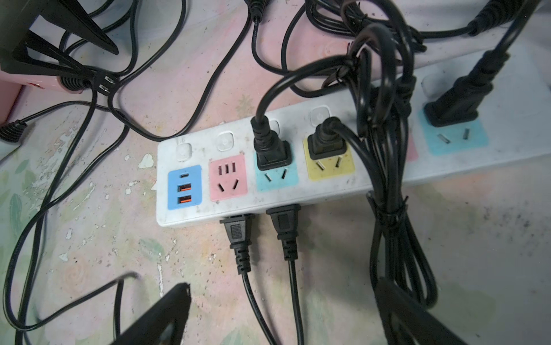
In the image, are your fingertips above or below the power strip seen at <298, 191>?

Below

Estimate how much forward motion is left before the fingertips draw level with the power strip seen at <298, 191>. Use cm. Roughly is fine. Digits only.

7

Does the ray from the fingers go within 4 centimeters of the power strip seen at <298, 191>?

Yes

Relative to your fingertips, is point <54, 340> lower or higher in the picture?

Lower

